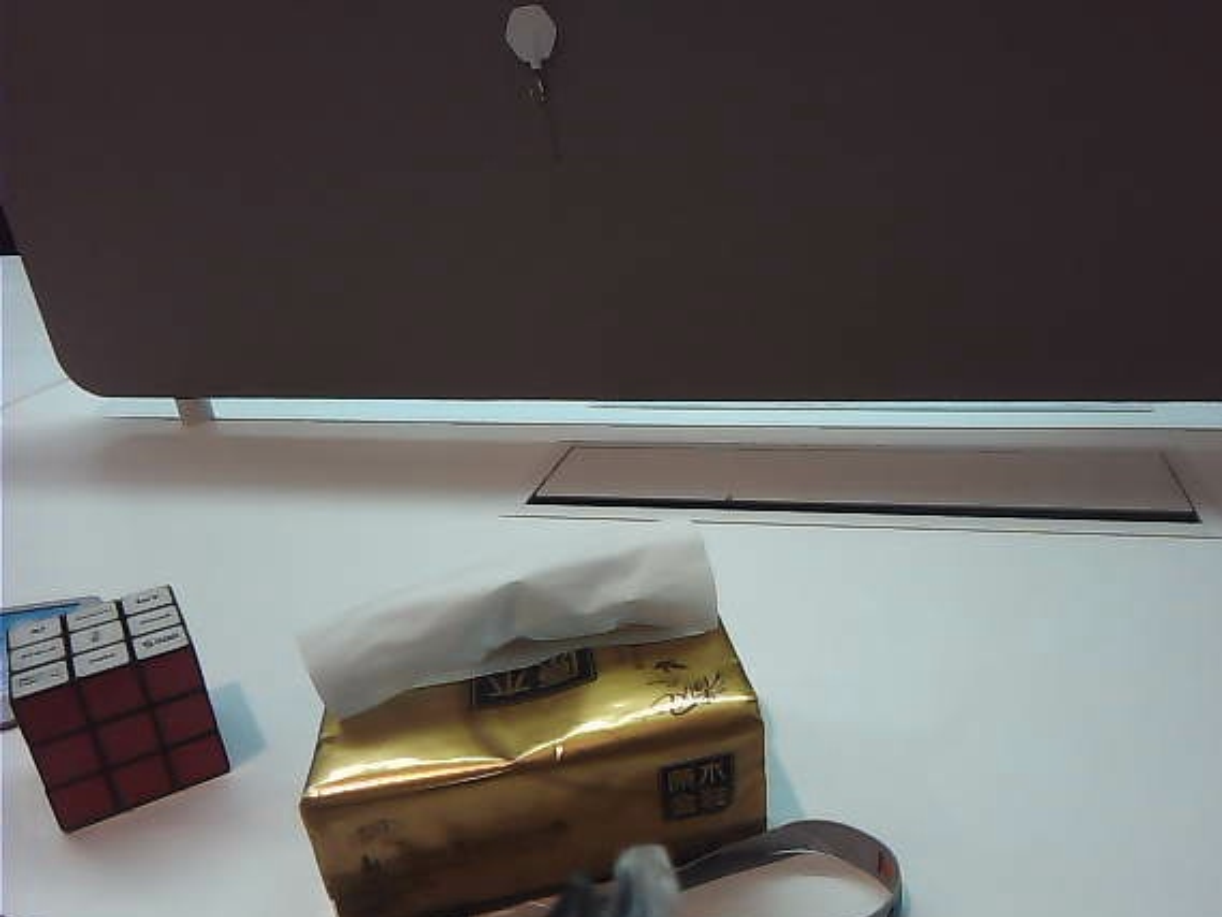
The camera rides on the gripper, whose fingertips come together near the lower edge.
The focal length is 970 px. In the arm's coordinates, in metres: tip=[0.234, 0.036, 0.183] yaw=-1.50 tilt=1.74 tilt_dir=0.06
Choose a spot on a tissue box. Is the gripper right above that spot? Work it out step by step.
Tissue box: at (456, 799)
Going straight down, the gripper lands: below the picture
Offset right in the picture ≈ -0.070 m
Offset up in the picture ≈ 0.153 m
Picture right, in the arm's axes = (cos(yaw), sin(yaw)) = (cos(-1.50), sin(-1.50)) = (0.071, -0.997)
Picture up, in the arm's axes = (-sin(yaw), cos(yaw)) = (0.997, 0.071)
Move = offset right · picture right + offset up · picture up = -0.070 · (0.071, -0.997) + 0.153 · (0.997, 0.071) = (0.148, 0.081) m
Goal = tip + move = (0.234, 0.036) + (0.148, 0.081) = (0.382, 0.117) m
Distance to move = √(0.148² + 0.081²) = 0.169 m
Lined up (within 0.02 m)? 0.169 ≥ 0.02, so no
